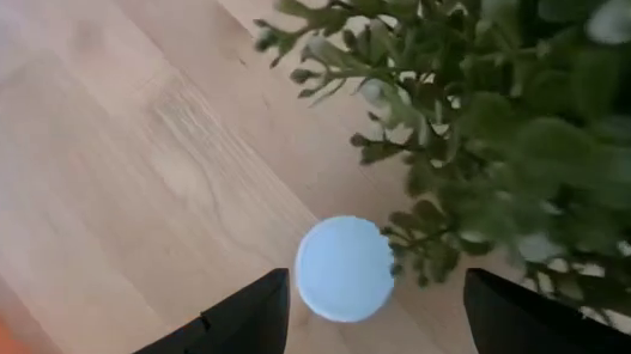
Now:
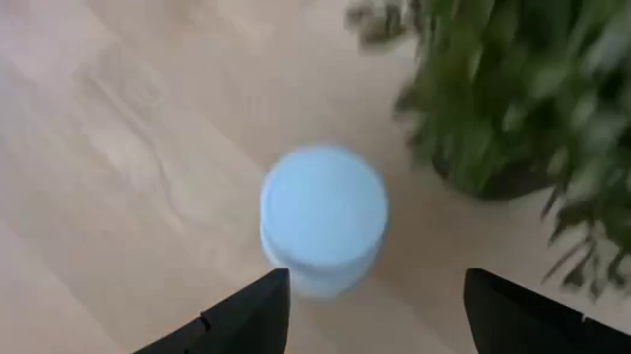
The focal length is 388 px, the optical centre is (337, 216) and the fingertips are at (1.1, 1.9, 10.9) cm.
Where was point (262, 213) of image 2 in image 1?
[298, 259]
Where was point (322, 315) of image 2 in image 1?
[343, 331]
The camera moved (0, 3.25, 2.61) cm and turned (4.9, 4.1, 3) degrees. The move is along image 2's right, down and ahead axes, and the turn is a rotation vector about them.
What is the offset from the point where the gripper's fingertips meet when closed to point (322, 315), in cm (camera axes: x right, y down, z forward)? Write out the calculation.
Match in image 1: (343, 331)
Lens distortion: small
Corrected for the turn = (343, 331) rotated by (-4.9, -4.1, -3) degrees = (322, 368)
Shift in y = 368 - 315 = 53 px
Pixels from centre = 368 - 216 = 152 px
Depth = (focal length * move down - pixels from centre * move ahead) / shift = (388 * 3.25 - 152 * 2.61) / 53 = (1261 - 396.72) / 53 = 864.28 / 53 = 16.3 cm
Right of the camera = (x - centre x) * depth / focal length = (322 - 337) * 16.3 / 388 = -0.6 cm
Down from the camera = (y - centre y) * depth / focal length = (315 - 216) * 16.3 / 388 = 4.2 cm
From the fingertips = (right, down, depth) - fingertips = (-0.6, 4.2, 16.3) - (1.1, 1.9, 10.9) = (-1.7, 2.3, 5.4) cm
If I closed now, would that point be between the fingertips? no
